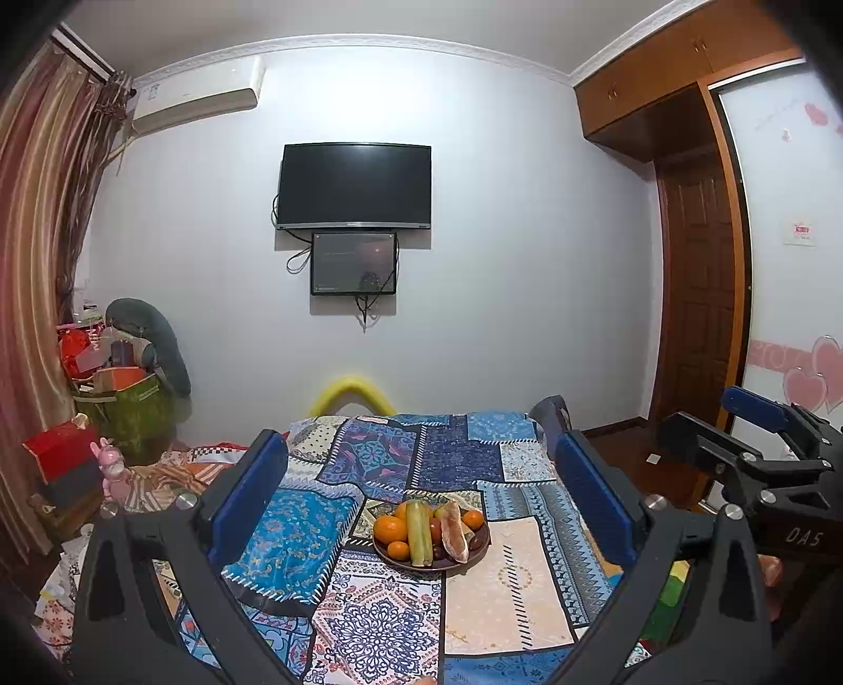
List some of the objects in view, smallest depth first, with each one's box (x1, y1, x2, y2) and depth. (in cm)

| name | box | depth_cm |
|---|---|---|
| orange fruit | [387, 541, 410, 561] | 40.9 |
| green banana | [406, 500, 433, 567] | 41.6 |
| orange fruit | [373, 515, 407, 545] | 44.0 |
| brown fruit plate | [373, 522, 491, 573] | 44.5 |
| orange fruit | [462, 510, 485, 531] | 48.6 |
| black flat screen television | [277, 143, 431, 229] | 133.2 |
| small black monitor | [310, 231, 397, 296] | 141.8 |
| yellow foam tube | [308, 376, 397, 417] | 157.4 |

